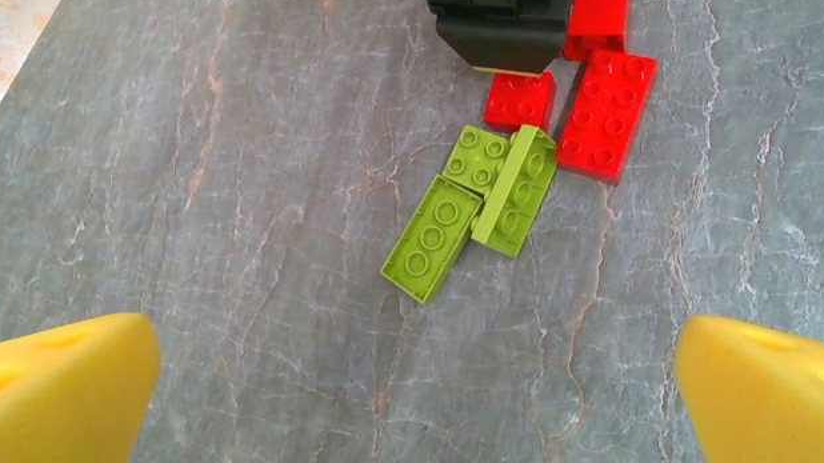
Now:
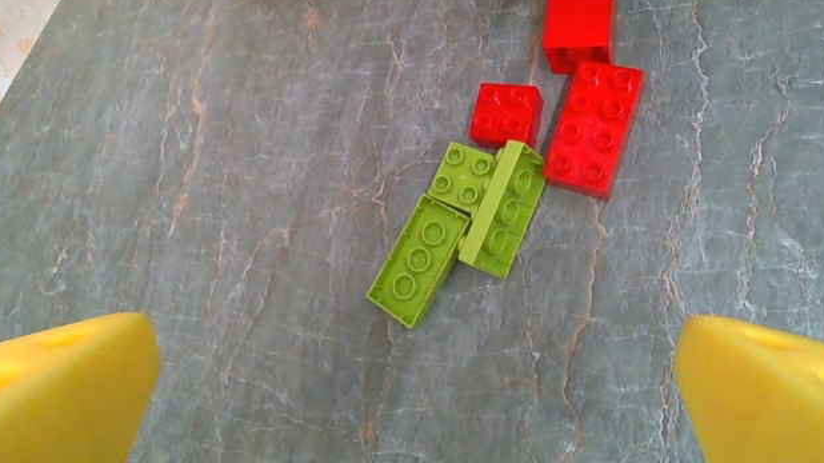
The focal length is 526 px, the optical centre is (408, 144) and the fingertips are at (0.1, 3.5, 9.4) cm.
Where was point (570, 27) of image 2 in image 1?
[585, 15]
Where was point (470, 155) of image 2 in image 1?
[484, 138]
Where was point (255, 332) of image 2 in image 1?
[270, 305]
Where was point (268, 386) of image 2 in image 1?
[282, 356]
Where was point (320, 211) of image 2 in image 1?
[335, 189]
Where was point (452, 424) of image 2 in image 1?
[461, 395]
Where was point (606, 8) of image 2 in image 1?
out of view
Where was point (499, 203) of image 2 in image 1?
[512, 185]
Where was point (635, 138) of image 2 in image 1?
[646, 125]
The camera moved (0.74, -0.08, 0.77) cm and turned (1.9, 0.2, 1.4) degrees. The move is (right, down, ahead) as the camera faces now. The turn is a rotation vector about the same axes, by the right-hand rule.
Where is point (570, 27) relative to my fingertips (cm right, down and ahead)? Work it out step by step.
Match in image 1: (585, 15)
Lens distortion: small
Corrected for the turn = (585, 15) rotated by (-1.9, -0.2, -1.4) degrees = (579, 29)
Parallax in x = 579 - 570 = 9 px, too small to triangulate
Estimated depth: about 26.2 cm
Right of the camera = (x - centre x) * depth / focal length = (570 - 408) * 26.2 / 526 = 8.1 cm
Down from the camera = (y - centre y) * depth / focal length = (27 - 144) * 26.2 / 526 = -5.8 cm
Offset = (right, down, depth) - fingertips = (8.1, -5.8, 26.2) - (0.1, 3.5, 9.4) = (8.0, -9.3, 16.8) cm
If I closed now, would that point be between the fingertips? no
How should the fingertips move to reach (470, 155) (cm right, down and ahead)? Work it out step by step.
Match in image 1: (484, 138)
Lens distortion: small
Corrected for the turn = (484, 138) rotated by (-1.9, -0.2, -1.4) degrees = (482, 154)
Parallax in x = 482 - 470 = 12 px
Pixels from centre = 482 - 408 = 74 px
Depth = (focal length * move right - pixels from centre * move ahead) / parallax = (526 * 0.74 - 74 * 0.77) / 12 = (389.24 - 56.98) / 12 = 332.26 / 12 = 27.7 cm
Right of the camera = (x - centre x) * depth / focal length = (470 - 408) * 27.7 / 526 = 3.3 cm
Down from the camera = (y - centre y) * depth / focal length = (155 - 144) * 27.7 / 526 = 0.6 cm
Offset = (right, down, depth) - fingertips = (3.3, 0.6, 27.7) - (0.1, 3.5, 9.4) = (3.2, -2.9, 18.3) cm
If I closed now, would that point be between the fingertips? no
